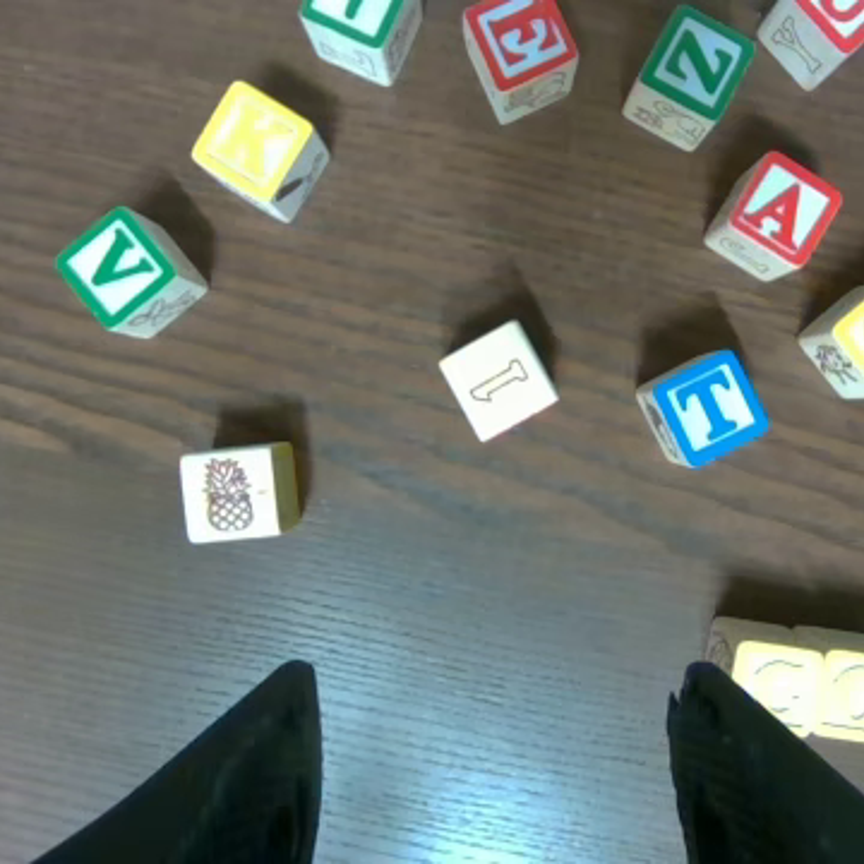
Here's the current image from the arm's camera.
In the image, going from the pineapple-faced cube near x=236, y=481 to the red-lettered cube near x=781, y=207, is the direction up or down?
Options: up | down
Answer: up
How must the blue-lettered cube near x=702, y=404 translate in the camera frame (left/right, up/down, forward/back) to arrive where the pineapple-faced cube near x=236, y=481 is?
Options: left: 153mm, then up: 25mm, then back: 1mm | left: 153mm, then down: 25mm, then back: 1mm | right: 153mm, then down: 25mm, then back: 1mm | right: 153mm, then up: 25mm, then back: 1mm
Answer: left: 153mm, then down: 25mm, then back: 1mm
The red-lettered cube near x=781, y=207 stays where it is. Does the pineapple-faced cube near x=236, y=481 need to be moved left or right to reach it?
Options: right | left
Answer: right
Estimate the width of the pineapple-faced cube near x=236, y=481: is it above 20mm?
Options: No | Yes
Answer: Yes
Can you tell me if the red-lettered cube near x=781, y=207 is too wide for a gripper that opens to 52mm?
Options: Yes | No
Answer: No
